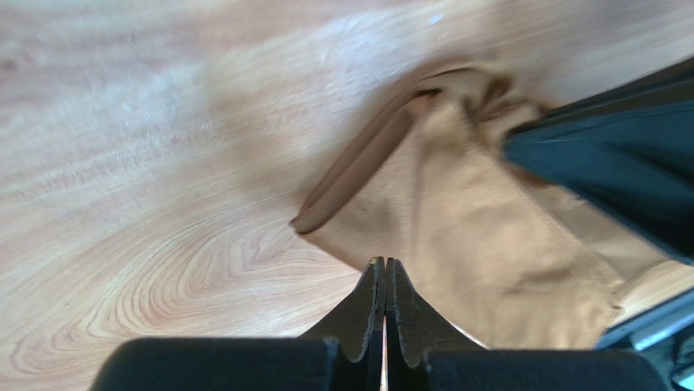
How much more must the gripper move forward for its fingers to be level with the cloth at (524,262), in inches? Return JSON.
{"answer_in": 2.1}

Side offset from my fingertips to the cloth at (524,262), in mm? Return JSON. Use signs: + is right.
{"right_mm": 85}

